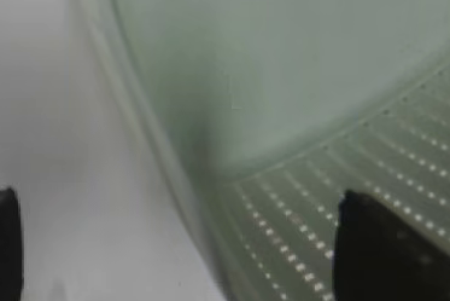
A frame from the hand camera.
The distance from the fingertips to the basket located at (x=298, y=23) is 14 cm.
